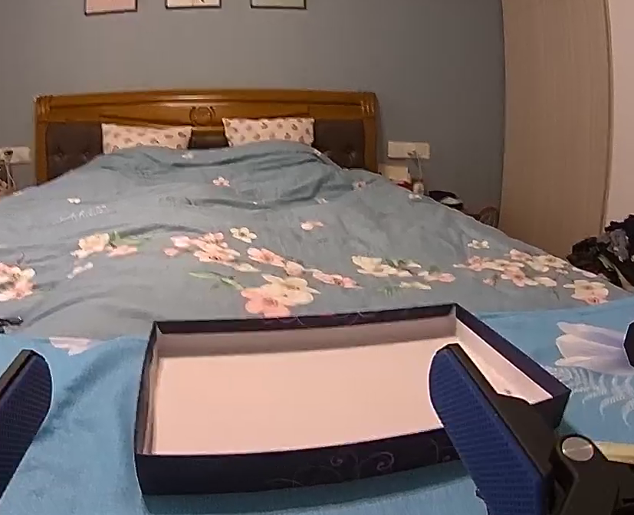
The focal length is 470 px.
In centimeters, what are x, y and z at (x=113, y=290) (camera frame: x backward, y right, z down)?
(-63.3, -28.9, 5.1)

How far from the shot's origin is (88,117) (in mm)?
2103

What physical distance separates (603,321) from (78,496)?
1.808ft

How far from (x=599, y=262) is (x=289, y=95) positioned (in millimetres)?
1659

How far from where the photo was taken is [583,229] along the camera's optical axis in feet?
6.68

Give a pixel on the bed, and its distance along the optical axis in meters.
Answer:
(156,214), 1.090 meters

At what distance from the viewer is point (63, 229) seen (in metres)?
1.02

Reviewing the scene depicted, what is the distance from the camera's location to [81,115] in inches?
82.84

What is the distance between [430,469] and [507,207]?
2.69 meters

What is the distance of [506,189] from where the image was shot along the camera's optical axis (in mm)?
2709

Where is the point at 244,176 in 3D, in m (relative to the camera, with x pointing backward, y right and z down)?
(-1.893, -0.294, -0.330)

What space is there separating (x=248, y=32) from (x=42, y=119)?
1187 mm

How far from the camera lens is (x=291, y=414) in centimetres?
33.3

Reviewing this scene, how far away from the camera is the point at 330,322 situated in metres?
0.44

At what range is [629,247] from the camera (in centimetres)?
151.1

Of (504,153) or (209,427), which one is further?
(504,153)

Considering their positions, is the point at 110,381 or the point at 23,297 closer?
the point at 110,381

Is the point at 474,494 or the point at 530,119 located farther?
the point at 530,119
